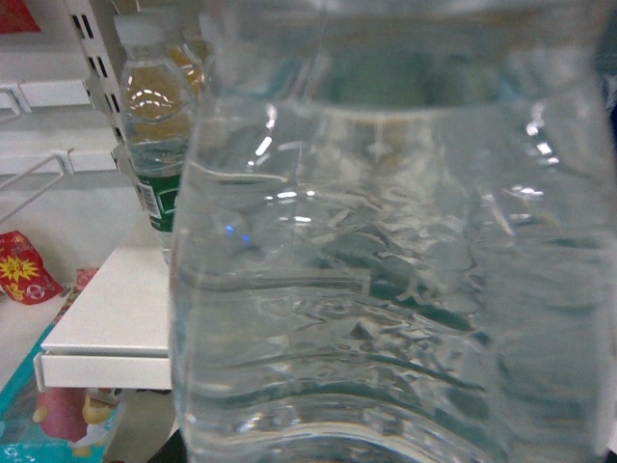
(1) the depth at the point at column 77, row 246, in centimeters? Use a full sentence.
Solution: Along the camera's viewing axis, the point at column 77, row 246 is 70.7 cm out.
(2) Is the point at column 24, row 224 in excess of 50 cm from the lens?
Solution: yep
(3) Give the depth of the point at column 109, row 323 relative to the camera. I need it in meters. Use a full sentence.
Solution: The point at column 109, row 323 is at a depth of 0.341 m.
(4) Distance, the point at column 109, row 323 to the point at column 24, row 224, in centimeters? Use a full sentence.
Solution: The point at column 24, row 224 lies at a distance from the point at column 109, row 323 of about 48.3 cm.
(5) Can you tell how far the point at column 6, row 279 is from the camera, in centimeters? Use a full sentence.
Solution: The point at column 6, row 279 appears at a camera distance of 68.4 cm.
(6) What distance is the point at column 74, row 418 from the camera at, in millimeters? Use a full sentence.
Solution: In this image, the depth of the point at column 74, row 418 is roughly 486 mm.
